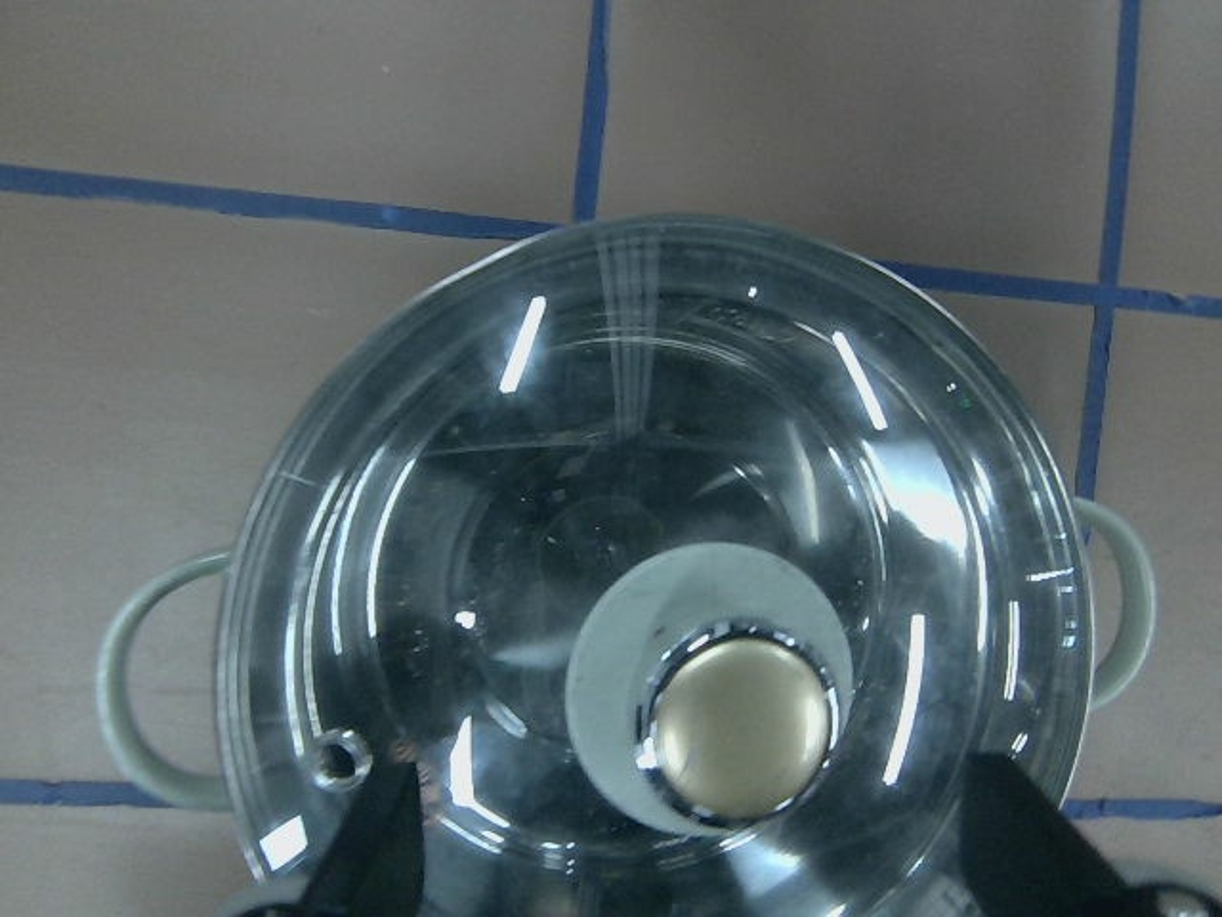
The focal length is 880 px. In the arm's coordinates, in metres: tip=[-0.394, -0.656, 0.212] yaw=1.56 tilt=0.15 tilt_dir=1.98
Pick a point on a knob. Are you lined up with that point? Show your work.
Knob: at (743, 717)
Where the gripper would land: (660, 733)
Offset right in the picture: about 0.018 m
Offset up in the picture: about 0.002 m
Picture right, in the arm's axes = (cos(yaw), sin(yaw)) = (cos(1.56), sin(1.56)) = (0.011, 1.000)
Picture up, in the arm's axes = (-sin(yaw), cos(yaw)) = (-1.000, 0.011)
Move = offset right * picture right + offset up * picture up = 0.018 * (0.011, 1.000) + 0.002 * (-1.000, 0.011) = (-0.002, 0.018) m
New position = tip + move = (-0.394, -0.656) + (-0.002, 0.018) = (-0.396, -0.638) m
Length of the move = sqrt((-0.002)^2 + 0.018^2) = 0.018 m
Lined up (within 0.02 m)? 0.018 < 0.02, so yes
